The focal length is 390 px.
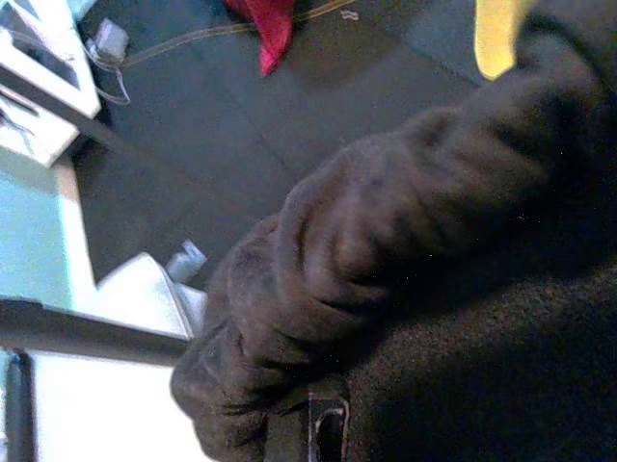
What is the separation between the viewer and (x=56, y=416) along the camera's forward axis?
0.661 meters

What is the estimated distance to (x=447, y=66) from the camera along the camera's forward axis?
0.890 m

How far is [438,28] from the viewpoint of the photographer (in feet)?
3.068

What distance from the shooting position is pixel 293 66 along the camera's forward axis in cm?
114.2

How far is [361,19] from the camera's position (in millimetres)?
1065

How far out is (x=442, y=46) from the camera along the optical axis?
3.002 ft

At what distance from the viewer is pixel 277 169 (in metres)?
1.048

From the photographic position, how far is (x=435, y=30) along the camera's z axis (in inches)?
36.92
